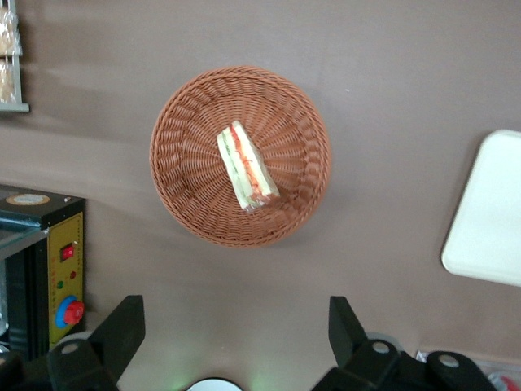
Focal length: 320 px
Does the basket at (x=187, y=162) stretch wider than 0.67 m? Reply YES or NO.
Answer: NO.
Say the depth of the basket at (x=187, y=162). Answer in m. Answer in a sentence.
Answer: From where the picture was taken, the basket at (x=187, y=162) is about 0.556 m away.
